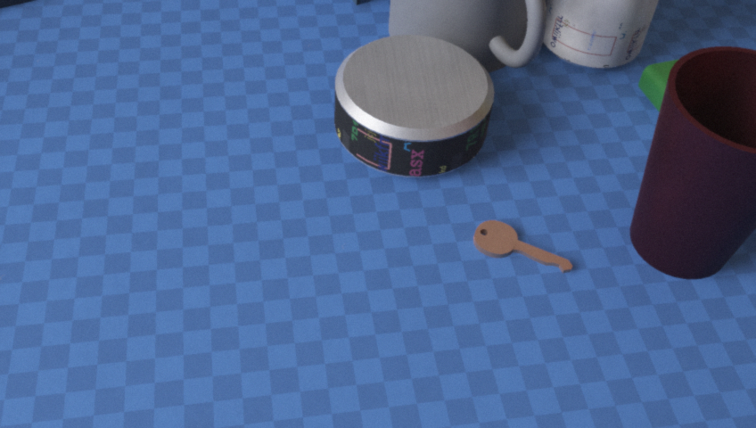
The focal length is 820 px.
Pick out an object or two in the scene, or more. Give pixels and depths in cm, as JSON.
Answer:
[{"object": "key", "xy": [508, 243], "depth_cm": 40.7}, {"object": "cup", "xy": [700, 166], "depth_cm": 34.3}]

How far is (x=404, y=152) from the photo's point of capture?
0.42 metres

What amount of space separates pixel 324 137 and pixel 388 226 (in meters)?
0.07

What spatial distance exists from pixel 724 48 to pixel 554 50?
0.480 ft

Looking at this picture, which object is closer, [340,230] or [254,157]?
[340,230]

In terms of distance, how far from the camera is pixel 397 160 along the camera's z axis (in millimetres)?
424

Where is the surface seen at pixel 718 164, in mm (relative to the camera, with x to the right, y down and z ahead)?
(139, -20, 337)

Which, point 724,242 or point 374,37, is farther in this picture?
point 374,37

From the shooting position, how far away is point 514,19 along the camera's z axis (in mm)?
478

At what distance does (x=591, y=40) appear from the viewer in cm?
48.5

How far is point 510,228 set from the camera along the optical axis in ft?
1.36

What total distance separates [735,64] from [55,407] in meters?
0.33

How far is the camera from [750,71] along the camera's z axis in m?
0.37

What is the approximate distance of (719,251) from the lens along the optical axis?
0.38 metres

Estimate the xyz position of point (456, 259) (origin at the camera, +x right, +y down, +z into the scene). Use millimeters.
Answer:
(39, 22, 403)

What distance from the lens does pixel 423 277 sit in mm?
394

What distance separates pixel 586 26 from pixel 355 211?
18.1cm

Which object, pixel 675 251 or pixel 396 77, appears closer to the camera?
pixel 675 251
